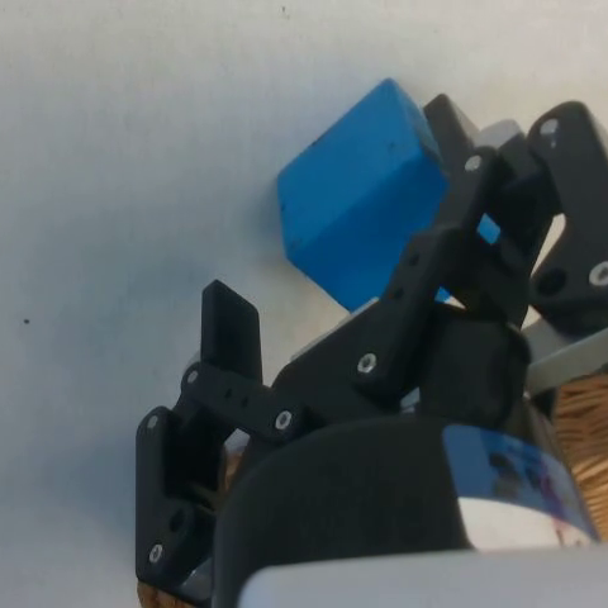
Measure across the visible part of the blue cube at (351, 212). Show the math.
Real size ≈ 5.3 cm
Edge pixels: (294, 264), (434, 139)
Apparent size = √((434 - 294)² + (264 - 139)²) = 188 px
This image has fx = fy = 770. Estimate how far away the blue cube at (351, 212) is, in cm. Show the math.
Depth = focal length · real size / apparent size = 770 · 5.3 / 188 = 21.7 cm
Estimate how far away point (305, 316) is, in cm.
30.8
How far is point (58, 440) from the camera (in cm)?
35.3
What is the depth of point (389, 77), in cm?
24.5
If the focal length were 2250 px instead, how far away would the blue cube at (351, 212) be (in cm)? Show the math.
Depth = focal length · real size / apparent size = 2250 · 5.3 / 188 = 63.4 cm
